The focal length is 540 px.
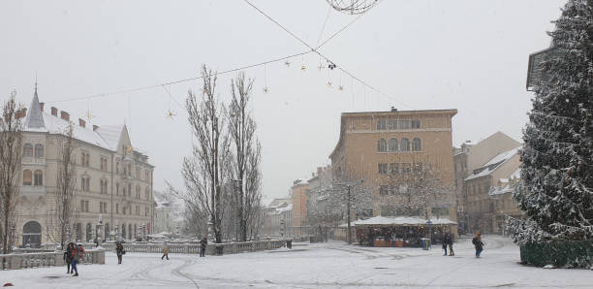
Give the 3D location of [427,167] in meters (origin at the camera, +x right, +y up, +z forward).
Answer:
(13.03, -2.26, 53.84)

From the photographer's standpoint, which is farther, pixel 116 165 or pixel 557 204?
pixel 116 165

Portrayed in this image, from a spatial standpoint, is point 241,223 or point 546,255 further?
point 241,223

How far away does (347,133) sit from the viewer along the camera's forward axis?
60906mm

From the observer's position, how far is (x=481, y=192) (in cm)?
7462

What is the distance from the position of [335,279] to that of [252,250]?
68.0 feet

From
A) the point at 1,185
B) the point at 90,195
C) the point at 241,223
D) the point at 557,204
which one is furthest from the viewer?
the point at 90,195

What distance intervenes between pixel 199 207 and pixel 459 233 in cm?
3941

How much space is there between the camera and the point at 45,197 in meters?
57.4

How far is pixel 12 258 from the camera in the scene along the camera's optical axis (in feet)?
74.8

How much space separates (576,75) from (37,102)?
54.9m

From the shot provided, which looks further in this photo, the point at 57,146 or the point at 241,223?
the point at 57,146

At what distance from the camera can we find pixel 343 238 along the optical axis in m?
68.4

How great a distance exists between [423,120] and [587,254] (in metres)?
43.6

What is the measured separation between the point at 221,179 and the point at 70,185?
9963 millimetres

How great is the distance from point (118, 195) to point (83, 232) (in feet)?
37.3

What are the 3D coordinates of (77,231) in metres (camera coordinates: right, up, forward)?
(-23.31, -9.21, 57.62)

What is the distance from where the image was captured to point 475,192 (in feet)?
252

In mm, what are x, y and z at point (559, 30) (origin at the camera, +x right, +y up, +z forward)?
(9727, 4210, 20062)

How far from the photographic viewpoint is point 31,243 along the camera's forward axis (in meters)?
55.5

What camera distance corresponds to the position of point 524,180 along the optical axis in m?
20.8

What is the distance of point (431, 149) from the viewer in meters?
60.0

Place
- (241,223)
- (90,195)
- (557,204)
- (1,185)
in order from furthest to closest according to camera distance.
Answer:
(90,195) → (241,223) → (1,185) → (557,204)
